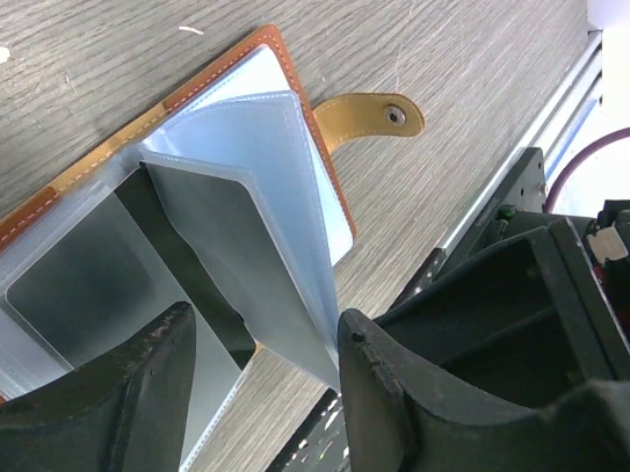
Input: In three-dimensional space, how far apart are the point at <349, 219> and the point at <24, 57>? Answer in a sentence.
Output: The direct distance between the point at <349, 219> and the point at <24, 57> works out to 0.148 m.
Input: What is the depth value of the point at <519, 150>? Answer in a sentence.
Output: From where the picture was taken, the point at <519, 150> is about 0.409 m away.
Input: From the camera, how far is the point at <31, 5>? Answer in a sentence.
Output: The distance from the camera to the point at <31, 5> is 0.126 m.
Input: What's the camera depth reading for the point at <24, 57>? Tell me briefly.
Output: The point at <24, 57> is at a depth of 0.126 m.
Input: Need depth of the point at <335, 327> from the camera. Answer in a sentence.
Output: Looking through the camera, the point at <335, 327> is about 0.150 m away.
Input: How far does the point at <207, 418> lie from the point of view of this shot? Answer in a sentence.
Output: From the viewpoint of this photo, the point at <207, 418> is 0.170 m away.
